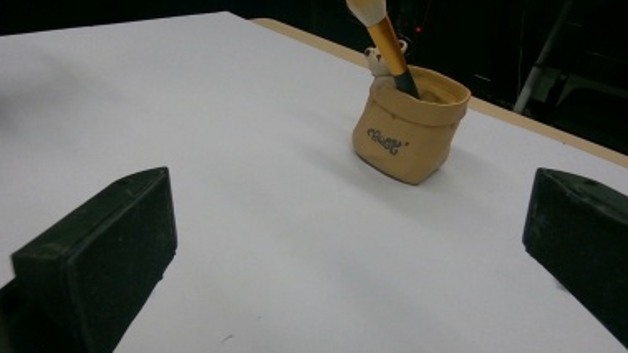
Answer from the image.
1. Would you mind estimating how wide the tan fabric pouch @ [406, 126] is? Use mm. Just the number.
73
